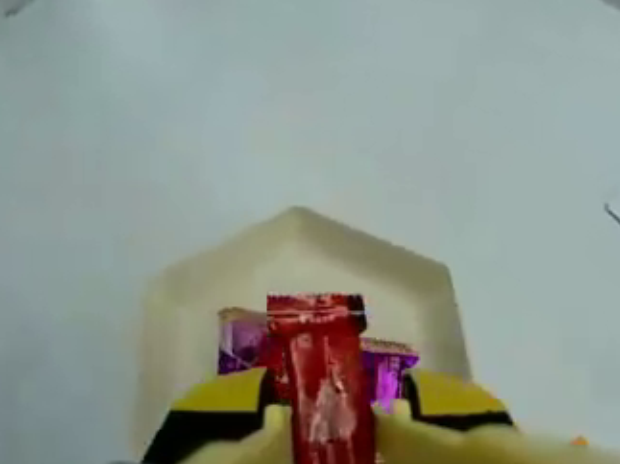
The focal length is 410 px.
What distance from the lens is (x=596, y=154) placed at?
34.0 cm

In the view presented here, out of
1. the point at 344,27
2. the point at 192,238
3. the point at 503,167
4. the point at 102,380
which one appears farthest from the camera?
the point at 344,27

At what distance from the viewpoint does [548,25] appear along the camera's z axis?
1.626 feet

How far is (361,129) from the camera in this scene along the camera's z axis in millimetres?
366

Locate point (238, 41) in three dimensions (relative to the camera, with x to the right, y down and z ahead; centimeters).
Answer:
(-9.4, -24.0, 46.9)

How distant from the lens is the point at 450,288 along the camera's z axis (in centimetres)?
23.8

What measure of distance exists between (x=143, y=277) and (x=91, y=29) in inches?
19.27

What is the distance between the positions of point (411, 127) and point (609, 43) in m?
0.46

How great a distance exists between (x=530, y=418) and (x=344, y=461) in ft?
0.61

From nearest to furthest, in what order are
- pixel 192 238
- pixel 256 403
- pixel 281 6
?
pixel 256 403 < pixel 192 238 < pixel 281 6

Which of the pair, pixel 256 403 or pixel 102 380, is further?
pixel 102 380

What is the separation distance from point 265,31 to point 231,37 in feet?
0.15

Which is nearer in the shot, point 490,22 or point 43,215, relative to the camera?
point 43,215

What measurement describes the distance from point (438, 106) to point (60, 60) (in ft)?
1.75

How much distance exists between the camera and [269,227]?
0.906 ft

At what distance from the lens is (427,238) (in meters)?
0.30

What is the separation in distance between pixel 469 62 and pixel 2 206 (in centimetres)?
55.5

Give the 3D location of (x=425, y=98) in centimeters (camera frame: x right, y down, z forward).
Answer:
(11.9, -13.7, 39.1)

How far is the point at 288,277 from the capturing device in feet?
0.92

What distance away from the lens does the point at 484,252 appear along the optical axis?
288 millimetres

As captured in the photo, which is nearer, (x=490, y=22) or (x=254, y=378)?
(x=254, y=378)

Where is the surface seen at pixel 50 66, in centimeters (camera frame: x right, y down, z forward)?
(-39.5, -23.3, 47.7)

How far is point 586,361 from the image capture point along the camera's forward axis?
0.758 ft
